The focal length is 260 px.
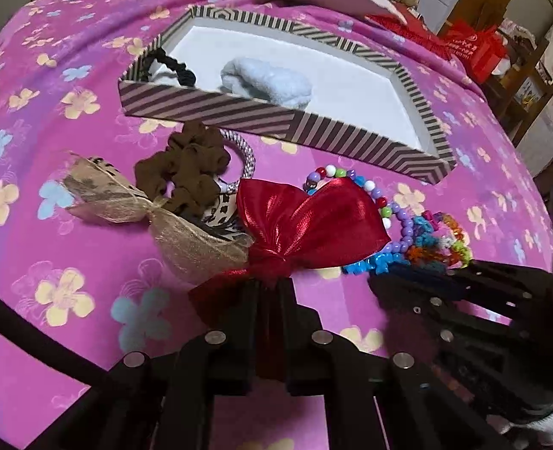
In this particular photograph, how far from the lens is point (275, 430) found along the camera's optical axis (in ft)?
0.387

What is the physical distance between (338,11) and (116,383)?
0.721m

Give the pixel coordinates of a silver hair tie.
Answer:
[244,154]

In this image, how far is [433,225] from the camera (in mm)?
217

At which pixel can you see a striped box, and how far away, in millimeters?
(270, 124), 200 millimeters

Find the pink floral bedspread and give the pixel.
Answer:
(35, 146)

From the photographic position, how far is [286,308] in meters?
0.096

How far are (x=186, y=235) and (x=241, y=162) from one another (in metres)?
0.089

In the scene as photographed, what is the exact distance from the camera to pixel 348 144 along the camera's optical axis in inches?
8.42

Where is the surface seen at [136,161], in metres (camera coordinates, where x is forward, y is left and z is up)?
(0.172, 0.105, 0.047)

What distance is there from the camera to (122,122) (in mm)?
185

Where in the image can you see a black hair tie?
(180,69)

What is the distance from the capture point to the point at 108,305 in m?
0.125

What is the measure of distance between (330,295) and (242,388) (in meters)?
0.110

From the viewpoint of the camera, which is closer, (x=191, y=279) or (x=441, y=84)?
(x=191, y=279)

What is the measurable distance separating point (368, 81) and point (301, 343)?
0.369m

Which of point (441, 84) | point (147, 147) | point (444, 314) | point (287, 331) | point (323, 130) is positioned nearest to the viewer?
point (287, 331)

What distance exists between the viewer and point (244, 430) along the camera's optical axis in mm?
114

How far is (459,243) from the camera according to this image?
0.211 metres

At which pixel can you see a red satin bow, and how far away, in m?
[304,218], 0.132 m

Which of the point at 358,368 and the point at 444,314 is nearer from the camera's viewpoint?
the point at 358,368

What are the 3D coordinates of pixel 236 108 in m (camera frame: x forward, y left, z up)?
(0.185, 0.030, 0.088)

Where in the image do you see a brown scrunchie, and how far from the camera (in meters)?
(189,171), 0.153 meters
